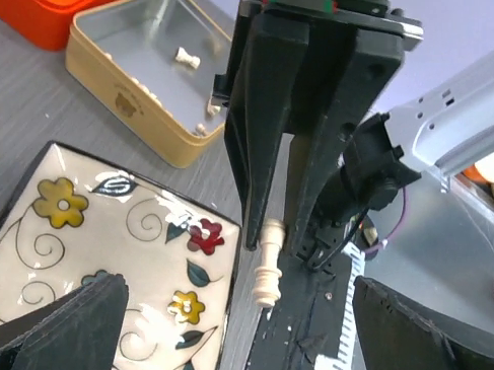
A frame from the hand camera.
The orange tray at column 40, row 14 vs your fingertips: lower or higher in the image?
The orange tray at column 40, row 14 is higher in the image.

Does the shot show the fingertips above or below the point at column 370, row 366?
In the shot, the fingertips are above the point at column 370, row 366.

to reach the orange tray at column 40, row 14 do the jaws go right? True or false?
False.

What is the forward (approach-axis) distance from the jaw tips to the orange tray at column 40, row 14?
About 342 mm, forward only.

